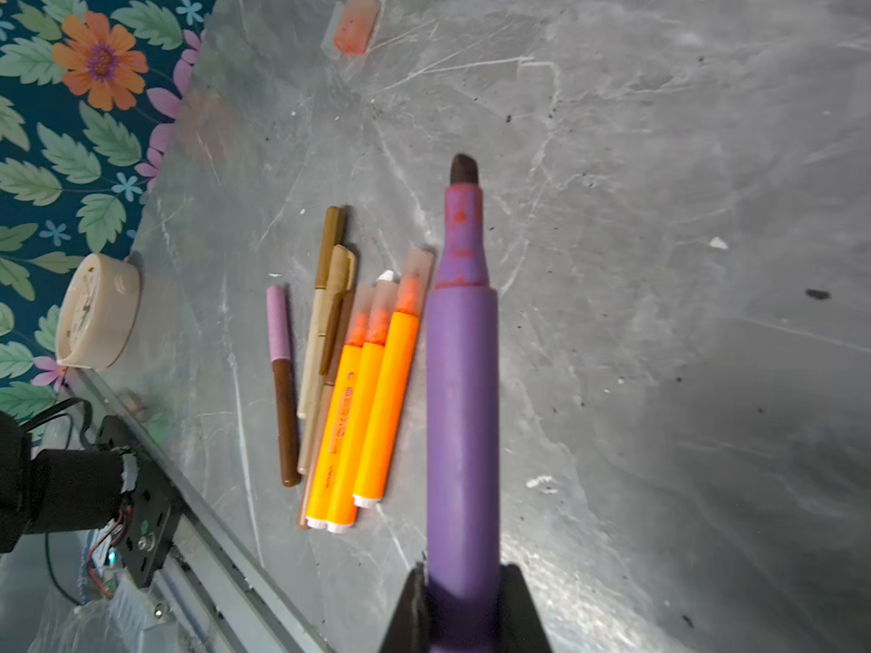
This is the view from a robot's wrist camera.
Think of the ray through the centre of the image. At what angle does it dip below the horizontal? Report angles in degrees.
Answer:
49°
